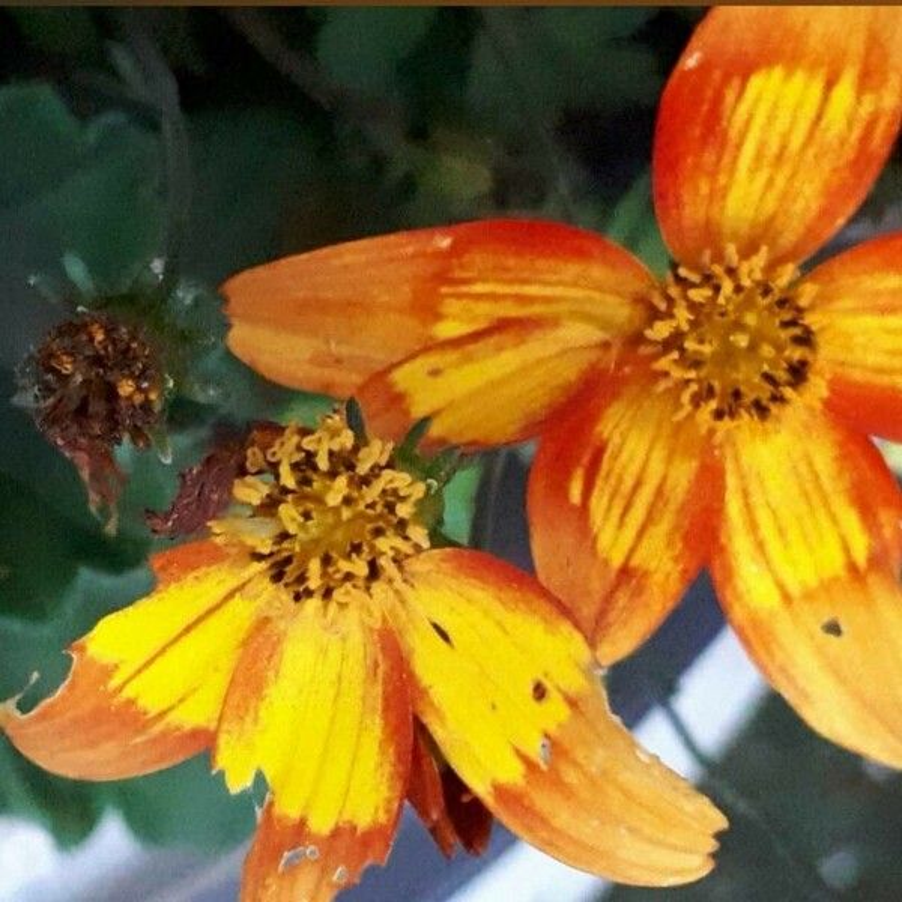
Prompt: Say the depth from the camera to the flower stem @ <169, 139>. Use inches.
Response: 3.5 inches

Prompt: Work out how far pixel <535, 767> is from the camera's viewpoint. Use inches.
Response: 3.5 inches

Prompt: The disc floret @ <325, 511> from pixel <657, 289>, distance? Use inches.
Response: 0.7 inches

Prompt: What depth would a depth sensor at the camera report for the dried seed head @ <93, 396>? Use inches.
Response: 3.5 inches

